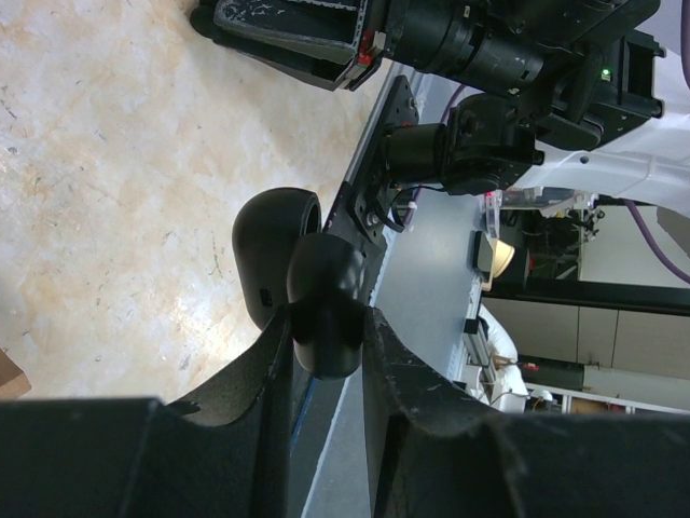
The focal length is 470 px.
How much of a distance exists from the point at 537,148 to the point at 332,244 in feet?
1.14

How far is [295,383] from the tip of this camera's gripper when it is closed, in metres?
0.25

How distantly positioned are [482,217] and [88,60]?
854 mm

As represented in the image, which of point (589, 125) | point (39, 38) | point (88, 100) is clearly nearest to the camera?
point (39, 38)

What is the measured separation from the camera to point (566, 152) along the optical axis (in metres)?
0.41

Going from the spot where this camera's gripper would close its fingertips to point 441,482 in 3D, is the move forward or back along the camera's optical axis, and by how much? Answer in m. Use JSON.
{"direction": "back", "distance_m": 0.097}

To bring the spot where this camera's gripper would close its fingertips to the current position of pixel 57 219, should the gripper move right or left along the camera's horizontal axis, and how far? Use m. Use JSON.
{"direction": "left", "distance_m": 0.126}

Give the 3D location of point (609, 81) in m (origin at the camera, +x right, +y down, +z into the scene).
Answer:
(0.175, -0.118, 0.311)

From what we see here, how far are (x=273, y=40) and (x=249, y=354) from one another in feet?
0.72

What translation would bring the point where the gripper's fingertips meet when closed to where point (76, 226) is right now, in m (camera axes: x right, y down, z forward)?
(-0.122, -0.035, 0.064)

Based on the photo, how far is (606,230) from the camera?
4269 mm

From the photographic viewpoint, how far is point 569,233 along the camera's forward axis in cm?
448.5

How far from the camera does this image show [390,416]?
81 millimetres

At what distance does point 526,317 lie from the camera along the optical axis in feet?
14.17

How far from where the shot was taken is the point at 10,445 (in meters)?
0.03

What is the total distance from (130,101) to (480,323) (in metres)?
0.78

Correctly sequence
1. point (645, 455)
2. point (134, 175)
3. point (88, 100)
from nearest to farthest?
1. point (645, 455)
2. point (88, 100)
3. point (134, 175)

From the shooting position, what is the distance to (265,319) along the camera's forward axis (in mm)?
153

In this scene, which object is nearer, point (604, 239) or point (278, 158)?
point (278, 158)

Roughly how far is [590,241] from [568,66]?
14.648ft

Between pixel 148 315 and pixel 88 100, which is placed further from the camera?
pixel 148 315

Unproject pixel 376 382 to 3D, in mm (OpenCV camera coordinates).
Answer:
(7, 26, 100)

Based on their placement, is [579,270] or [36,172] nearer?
[36,172]

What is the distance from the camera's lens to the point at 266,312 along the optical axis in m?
0.15

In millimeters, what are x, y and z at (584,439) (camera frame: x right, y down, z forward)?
(16, 12, 32)

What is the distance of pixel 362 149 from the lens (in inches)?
18.67

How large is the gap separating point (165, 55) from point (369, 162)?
0.25 meters
